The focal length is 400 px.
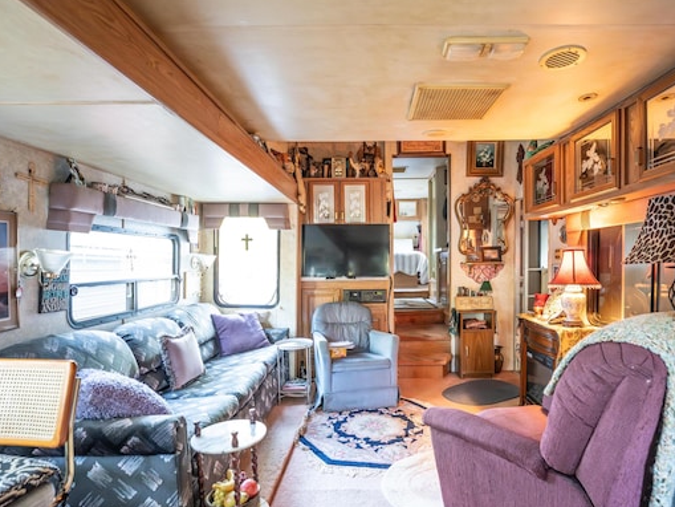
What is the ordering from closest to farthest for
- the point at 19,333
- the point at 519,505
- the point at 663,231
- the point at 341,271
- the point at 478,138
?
the point at 519,505 → the point at 663,231 → the point at 19,333 → the point at 478,138 → the point at 341,271

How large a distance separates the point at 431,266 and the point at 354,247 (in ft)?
9.33

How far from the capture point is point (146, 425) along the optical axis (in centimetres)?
181

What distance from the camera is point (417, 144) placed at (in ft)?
17.1

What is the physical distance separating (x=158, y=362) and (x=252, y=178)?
1513 millimetres

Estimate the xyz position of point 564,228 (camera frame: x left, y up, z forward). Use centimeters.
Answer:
(-217, 23, 370)

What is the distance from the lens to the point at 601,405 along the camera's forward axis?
1.25 meters

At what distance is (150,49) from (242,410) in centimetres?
221

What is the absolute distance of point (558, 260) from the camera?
3.70 metres

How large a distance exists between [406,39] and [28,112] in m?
1.61

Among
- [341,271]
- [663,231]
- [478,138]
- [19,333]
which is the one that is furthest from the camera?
[341,271]

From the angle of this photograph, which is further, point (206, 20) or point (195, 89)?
point (195, 89)

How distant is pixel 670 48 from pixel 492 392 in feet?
10.9

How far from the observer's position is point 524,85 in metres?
1.95

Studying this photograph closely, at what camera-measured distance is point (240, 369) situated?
329 cm

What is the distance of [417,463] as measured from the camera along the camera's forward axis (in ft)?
8.51

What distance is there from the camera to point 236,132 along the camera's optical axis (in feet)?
7.99

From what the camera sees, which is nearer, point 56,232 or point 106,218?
point 56,232

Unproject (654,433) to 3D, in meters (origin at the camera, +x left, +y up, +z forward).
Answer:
(-1.00, -0.57, 1.16)

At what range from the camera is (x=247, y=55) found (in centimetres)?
177

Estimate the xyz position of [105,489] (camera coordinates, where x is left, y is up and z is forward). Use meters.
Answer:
(1.04, -1.06, 1.82)

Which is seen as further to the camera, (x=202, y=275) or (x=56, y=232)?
(x=202, y=275)

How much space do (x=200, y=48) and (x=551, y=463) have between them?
6.94 feet
